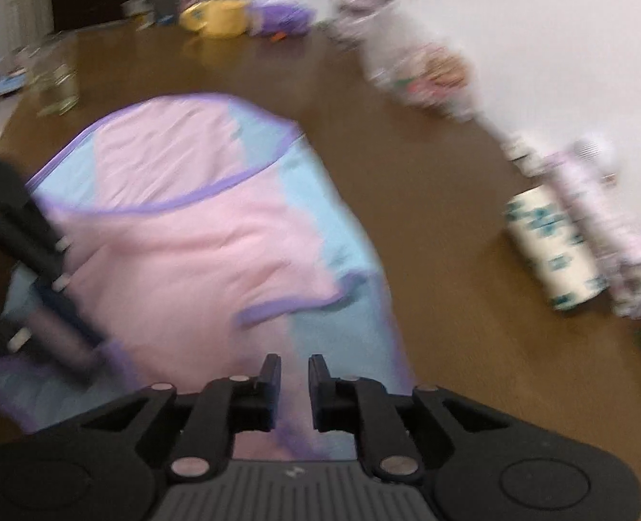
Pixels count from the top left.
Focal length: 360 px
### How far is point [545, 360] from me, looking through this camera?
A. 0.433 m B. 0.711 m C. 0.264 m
C

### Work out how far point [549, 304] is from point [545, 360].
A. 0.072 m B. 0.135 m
A

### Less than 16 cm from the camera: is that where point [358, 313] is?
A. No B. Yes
A

